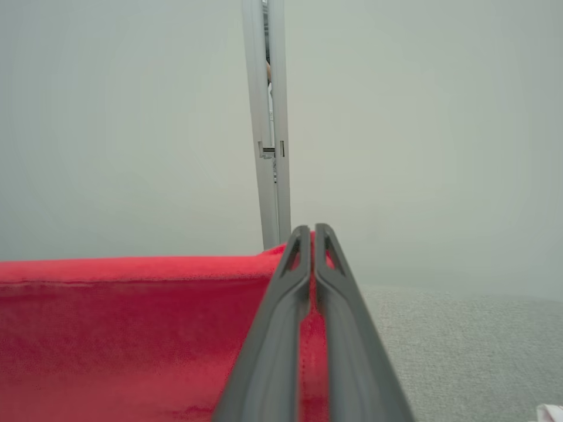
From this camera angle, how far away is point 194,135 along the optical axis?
0.647 meters

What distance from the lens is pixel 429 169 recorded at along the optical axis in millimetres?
567

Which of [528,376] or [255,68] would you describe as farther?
[255,68]

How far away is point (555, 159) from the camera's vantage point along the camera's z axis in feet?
1.649

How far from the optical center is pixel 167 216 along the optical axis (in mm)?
742

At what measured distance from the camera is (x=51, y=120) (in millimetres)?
707

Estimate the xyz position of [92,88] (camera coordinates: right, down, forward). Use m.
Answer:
(-0.414, -0.270, 0.654)

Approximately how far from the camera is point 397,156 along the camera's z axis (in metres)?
0.573

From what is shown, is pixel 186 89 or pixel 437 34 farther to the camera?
pixel 186 89

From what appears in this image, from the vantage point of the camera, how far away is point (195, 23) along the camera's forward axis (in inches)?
22.02

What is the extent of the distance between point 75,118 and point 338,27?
2.022 ft

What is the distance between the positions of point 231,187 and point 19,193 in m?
0.618

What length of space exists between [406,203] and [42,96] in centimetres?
86.1

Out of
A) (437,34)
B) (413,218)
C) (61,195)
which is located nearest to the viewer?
(437,34)

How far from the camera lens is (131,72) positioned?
623 mm

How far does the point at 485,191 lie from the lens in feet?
1.826

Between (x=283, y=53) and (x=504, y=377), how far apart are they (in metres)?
0.582

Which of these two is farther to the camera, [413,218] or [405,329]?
[413,218]

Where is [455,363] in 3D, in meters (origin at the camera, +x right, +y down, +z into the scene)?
(0.164, 0.144, 0.261)

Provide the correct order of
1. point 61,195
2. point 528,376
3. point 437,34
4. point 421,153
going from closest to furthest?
1. point 528,376
2. point 437,34
3. point 421,153
4. point 61,195

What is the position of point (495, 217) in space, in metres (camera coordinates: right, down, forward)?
(0.446, 0.014, 0.570)

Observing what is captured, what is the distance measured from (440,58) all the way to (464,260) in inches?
16.74

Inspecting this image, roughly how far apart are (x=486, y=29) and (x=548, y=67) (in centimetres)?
12.8
